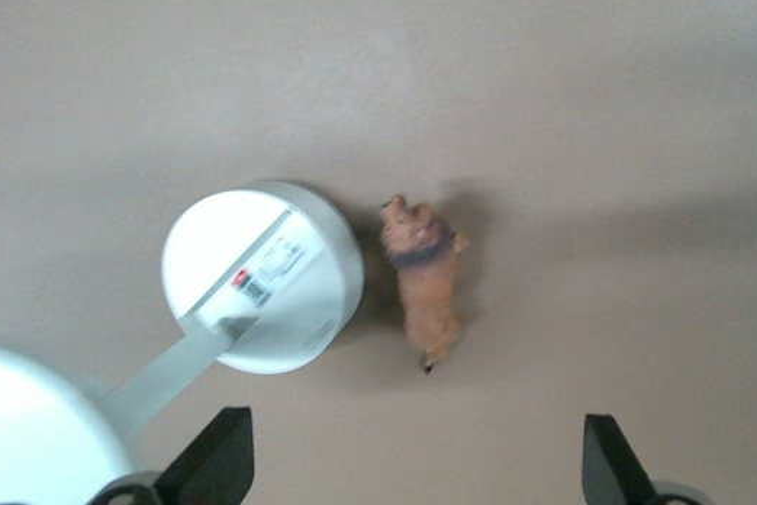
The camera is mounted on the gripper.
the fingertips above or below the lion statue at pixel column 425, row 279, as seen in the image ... below
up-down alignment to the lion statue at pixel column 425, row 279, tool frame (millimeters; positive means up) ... 27
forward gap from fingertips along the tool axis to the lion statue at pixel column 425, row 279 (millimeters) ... 130
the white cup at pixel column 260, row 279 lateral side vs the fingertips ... left
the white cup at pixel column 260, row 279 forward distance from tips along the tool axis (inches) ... 7
